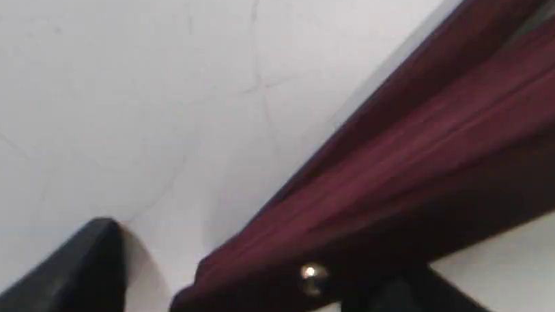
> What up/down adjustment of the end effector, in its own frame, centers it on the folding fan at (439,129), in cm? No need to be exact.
Up: 4 cm.
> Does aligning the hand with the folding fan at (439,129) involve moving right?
Yep.
